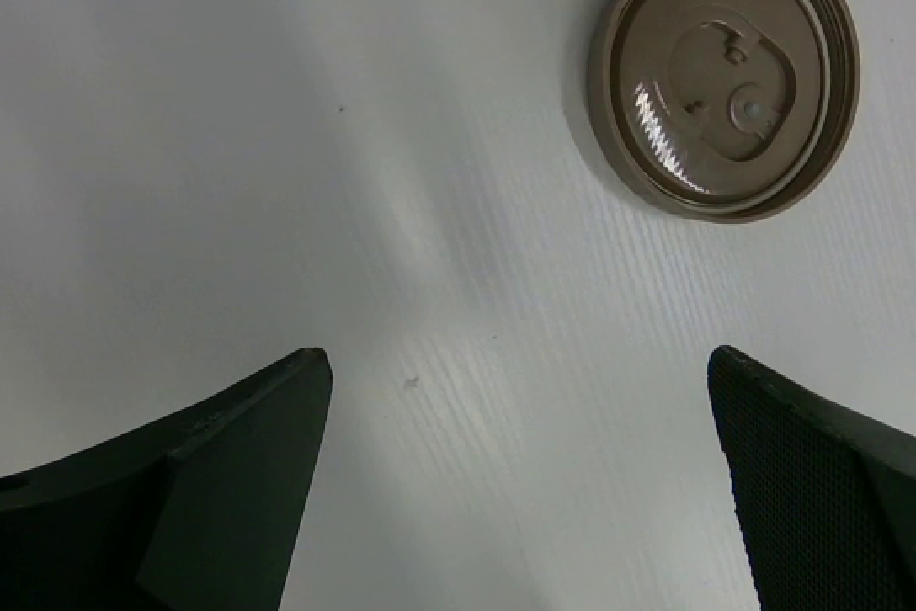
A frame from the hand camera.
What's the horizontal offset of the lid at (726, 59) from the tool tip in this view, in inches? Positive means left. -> -3.4
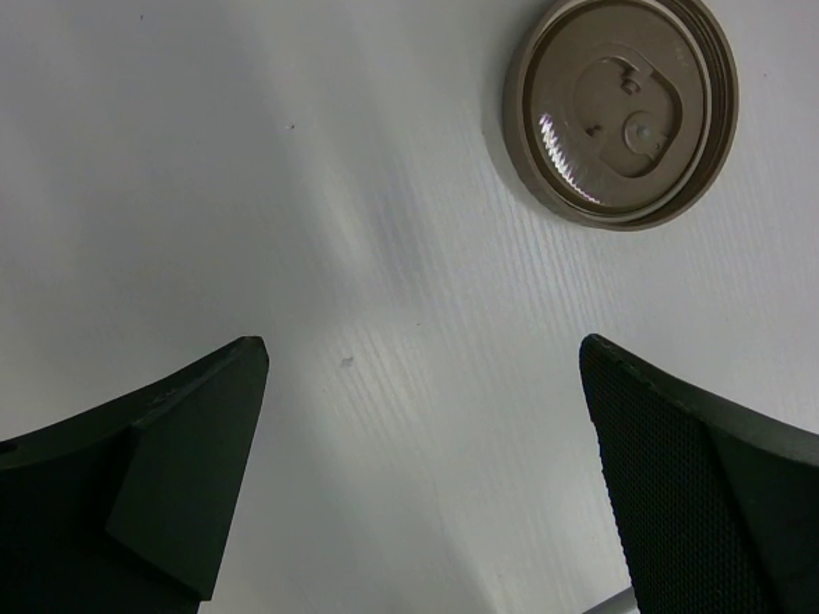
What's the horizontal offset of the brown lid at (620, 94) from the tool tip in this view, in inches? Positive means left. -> -3.8
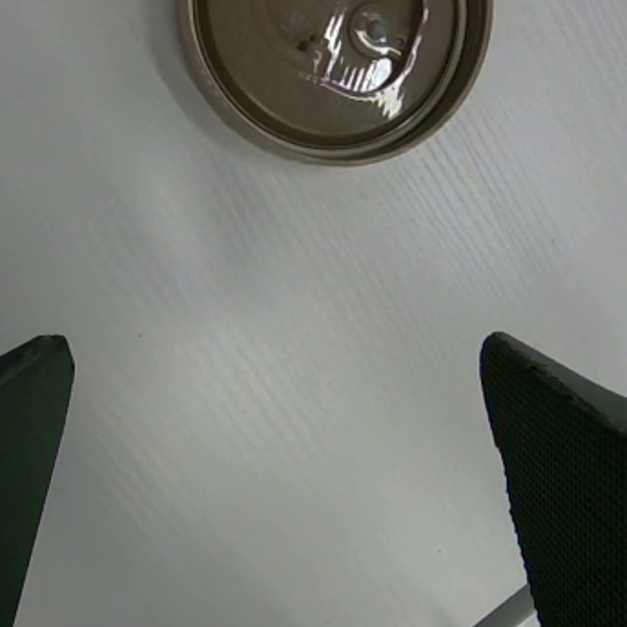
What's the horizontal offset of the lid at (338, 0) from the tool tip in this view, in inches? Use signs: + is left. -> -1.0
